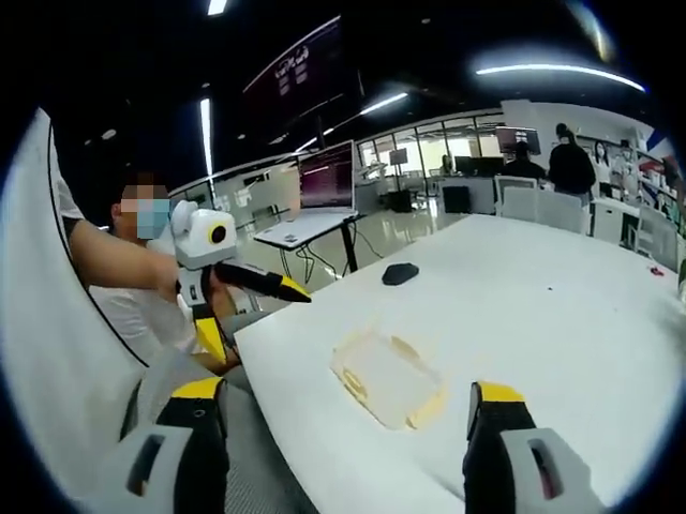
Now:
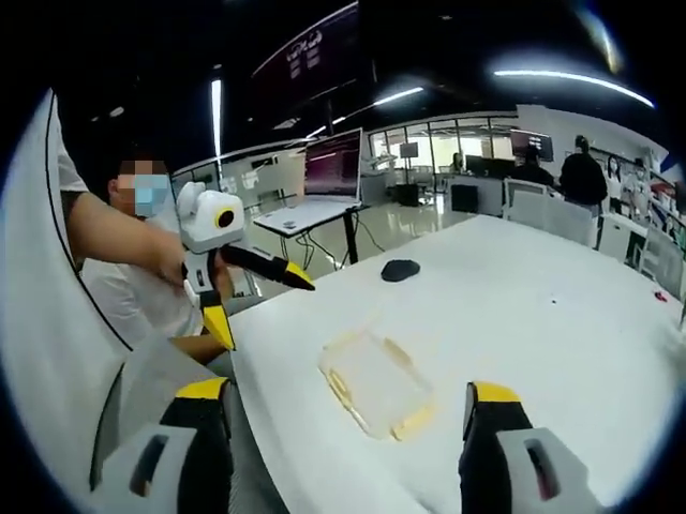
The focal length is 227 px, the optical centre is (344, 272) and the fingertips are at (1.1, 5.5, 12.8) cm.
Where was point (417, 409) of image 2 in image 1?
[429, 398]
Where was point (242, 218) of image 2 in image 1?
[235, 235]
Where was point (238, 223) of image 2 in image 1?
[231, 239]
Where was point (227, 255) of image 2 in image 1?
[222, 273]
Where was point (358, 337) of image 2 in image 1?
[365, 338]
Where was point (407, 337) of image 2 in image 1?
[412, 335]
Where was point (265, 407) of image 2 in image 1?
[283, 410]
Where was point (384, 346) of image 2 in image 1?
[391, 344]
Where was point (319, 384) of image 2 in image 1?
[333, 384]
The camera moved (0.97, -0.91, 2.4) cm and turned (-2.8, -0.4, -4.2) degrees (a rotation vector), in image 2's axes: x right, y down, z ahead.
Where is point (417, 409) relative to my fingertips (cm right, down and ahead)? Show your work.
In image 1: (429, 398)
Lens distortion: too large to triangulate
Depth by eye ≈ 23.8 cm
Right of the camera ≈ 9.3 cm
Down from the camera ≈ 17.4 cm
From the fingertips = (right, down, depth) - fingertips = (9.3, 17.4, 23.8) - (1.1, 5.5, 12.8) = (8.2, 11.9, 11.0) cm
Between the fingers? no
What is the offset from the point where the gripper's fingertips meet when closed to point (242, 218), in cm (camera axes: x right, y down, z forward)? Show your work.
In image 1: (235, 235)
Lens distortion: too large to triangulate
Depth by eye ≈ 26.5 cm
Right of the camera ≈ -13.0 cm
Down from the camera ≈ -6.9 cm
From the fingertips = (right, down, depth) - fingertips = (-13.0, -6.9, 26.5) - (1.1, 5.5, 12.8) = (-14.1, -12.4, 13.7) cm
Between the fingers? no
